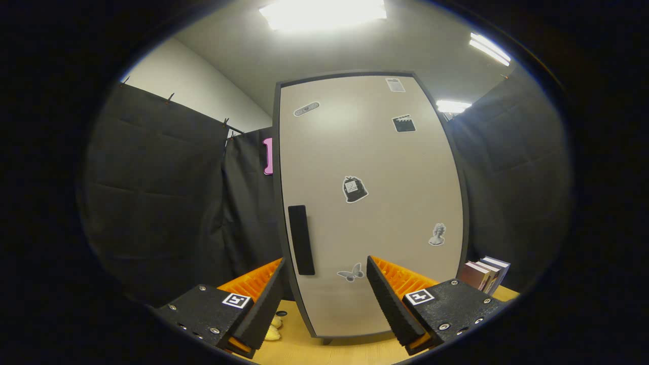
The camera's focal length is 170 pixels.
Give me the range from the camera to the spot at (279, 95).
Answer: Around 11.5 in
How far away does the tall grey-beige cabinet at (372, 202) sit from the point where this was shot?
Answer: Around 9.8 in
What's the z-distance of the black vertical bar handle at (301, 240) from the camera?
Answer: Around 9.7 in
Would you say the spot at (320, 230) lies more than 7 in from where the camera is? (Y/N)
Answer: Y
Using depth, how far is the spot at (386, 228) from the tall grey-beige cabinet at (372, 202)?
Answer: Around 2.1 in
Please report the distance between the lens and the spot at (391, 168).
Answer: Around 10.0 in
